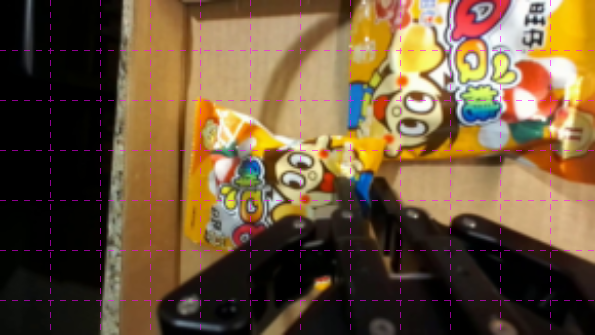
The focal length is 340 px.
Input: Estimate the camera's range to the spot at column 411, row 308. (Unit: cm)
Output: 8.4
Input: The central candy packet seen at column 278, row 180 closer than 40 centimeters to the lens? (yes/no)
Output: Yes.
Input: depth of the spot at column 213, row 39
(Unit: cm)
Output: 21.4
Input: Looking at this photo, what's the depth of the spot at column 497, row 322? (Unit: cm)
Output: 7.0
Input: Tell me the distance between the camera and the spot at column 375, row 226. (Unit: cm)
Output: 15.6
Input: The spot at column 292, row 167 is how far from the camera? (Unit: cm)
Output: 17.4
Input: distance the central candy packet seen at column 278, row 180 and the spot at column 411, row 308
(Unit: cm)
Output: 10.4
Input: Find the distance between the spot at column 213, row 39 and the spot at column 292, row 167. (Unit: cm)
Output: 10.3
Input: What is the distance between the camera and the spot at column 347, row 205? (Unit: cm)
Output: 13.7
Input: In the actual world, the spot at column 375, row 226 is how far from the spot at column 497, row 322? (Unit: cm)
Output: 8.5
